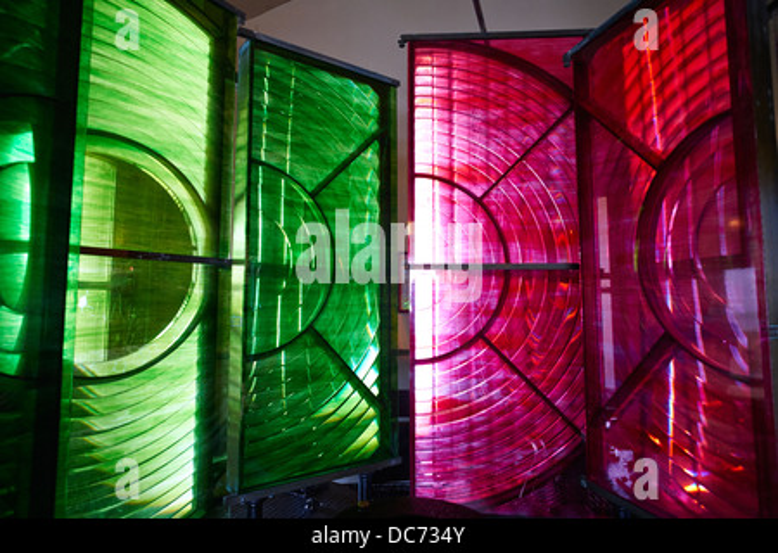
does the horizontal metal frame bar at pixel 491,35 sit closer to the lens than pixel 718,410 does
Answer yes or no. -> No
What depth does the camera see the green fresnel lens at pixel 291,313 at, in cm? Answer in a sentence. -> The distance from the camera to the green fresnel lens at pixel 291,313 is 111.3 centimetres.
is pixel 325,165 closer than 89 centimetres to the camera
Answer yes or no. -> No
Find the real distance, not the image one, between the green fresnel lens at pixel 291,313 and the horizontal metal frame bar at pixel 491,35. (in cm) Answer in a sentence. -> Going straight from the green fresnel lens at pixel 291,313 to the horizontal metal frame bar at pixel 491,35 covers 77.0 centimetres.
